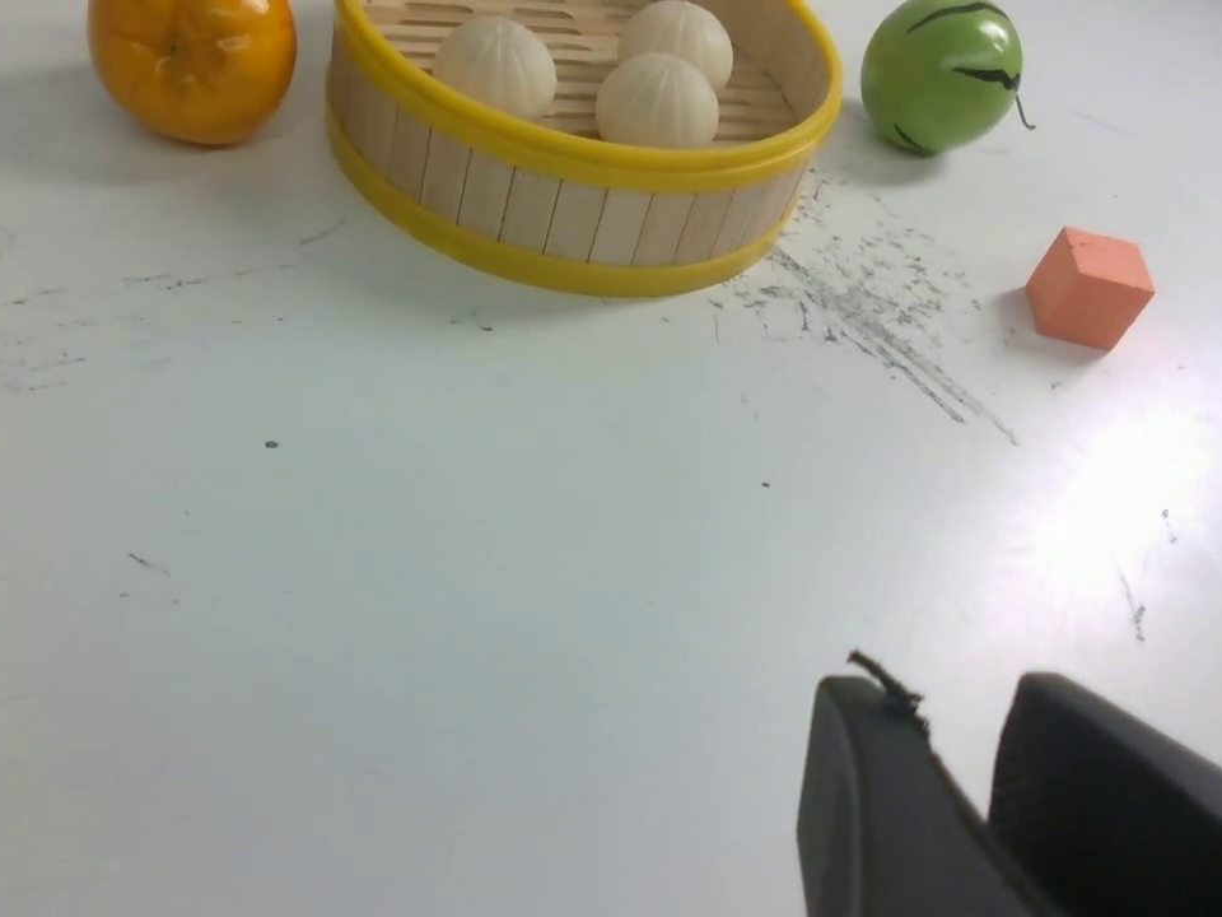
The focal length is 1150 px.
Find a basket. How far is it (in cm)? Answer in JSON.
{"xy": [578, 214], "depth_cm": 44.6}
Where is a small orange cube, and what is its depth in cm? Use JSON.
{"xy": [1092, 282], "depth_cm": 48.9}
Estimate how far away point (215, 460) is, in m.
0.38
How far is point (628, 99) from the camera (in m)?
0.47
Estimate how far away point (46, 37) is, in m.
0.52
